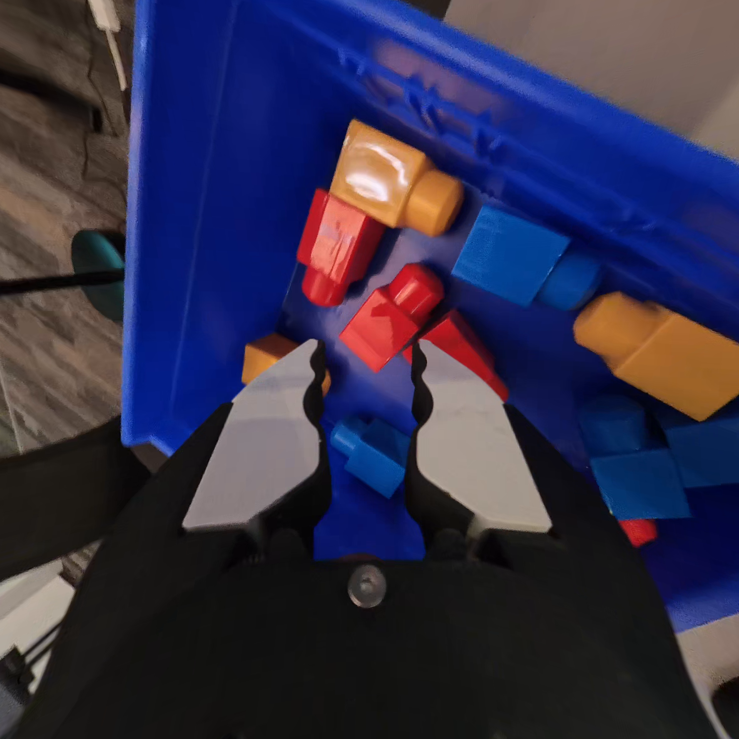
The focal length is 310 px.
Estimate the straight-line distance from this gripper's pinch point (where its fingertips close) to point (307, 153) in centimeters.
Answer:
10.4

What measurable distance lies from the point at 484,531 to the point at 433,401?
38mm

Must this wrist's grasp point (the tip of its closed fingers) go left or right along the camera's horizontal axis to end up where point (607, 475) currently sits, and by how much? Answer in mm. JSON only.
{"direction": "right", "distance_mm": 116}

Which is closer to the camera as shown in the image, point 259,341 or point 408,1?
point 408,1

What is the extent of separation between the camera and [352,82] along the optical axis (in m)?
0.113

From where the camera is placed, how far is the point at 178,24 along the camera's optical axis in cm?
8.9

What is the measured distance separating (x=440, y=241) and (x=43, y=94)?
1758 mm

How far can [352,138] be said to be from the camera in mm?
138

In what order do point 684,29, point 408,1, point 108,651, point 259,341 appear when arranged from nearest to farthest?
1. point 108,651
2. point 684,29
3. point 408,1
4. point 259,341

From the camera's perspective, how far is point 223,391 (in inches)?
8.80

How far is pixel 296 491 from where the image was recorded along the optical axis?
0.067m

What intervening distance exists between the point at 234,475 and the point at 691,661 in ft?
1.089

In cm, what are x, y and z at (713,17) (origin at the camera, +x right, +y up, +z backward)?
(12.3, 12.6, -11.1)

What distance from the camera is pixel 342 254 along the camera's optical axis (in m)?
0.161

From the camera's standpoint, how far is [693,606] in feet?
0.465

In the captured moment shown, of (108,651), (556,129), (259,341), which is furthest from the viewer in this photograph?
(259,341)

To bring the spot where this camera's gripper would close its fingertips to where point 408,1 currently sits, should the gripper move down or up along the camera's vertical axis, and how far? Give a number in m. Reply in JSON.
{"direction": "up", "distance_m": 0.156}

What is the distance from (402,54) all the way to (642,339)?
0.133 meters

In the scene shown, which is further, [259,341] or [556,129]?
[259,341]

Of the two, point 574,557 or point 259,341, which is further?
point 259,341

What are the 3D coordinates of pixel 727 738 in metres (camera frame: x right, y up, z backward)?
(0.253, -0.260, -0.219)

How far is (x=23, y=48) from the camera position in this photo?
1.116 meters

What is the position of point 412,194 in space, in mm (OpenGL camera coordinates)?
(20, 79, -140)

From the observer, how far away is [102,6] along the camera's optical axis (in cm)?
85.5

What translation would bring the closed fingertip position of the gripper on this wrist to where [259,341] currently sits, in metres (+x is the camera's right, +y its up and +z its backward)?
(-0.076, 0.009, -0.071)

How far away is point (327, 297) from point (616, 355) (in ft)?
0.473

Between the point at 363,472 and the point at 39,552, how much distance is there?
102.4cm
